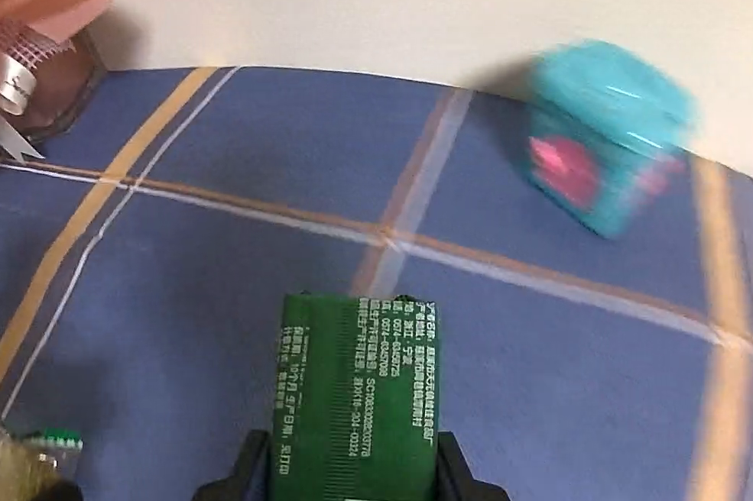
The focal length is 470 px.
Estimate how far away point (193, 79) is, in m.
0.375
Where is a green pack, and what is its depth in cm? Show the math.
Pixel: (356, 431)
Opposite edges: (271, 436), (435, 442)
Apparent size = √((435 - 271)² + (442 - 436)²) = 164 px
True size ≈ 3.9 cm
Depth = focal length · true size / apparent size = 470 · 3.9 / 164 = 11.2 cm
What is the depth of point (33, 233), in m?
0.315
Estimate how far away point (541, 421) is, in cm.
20.5
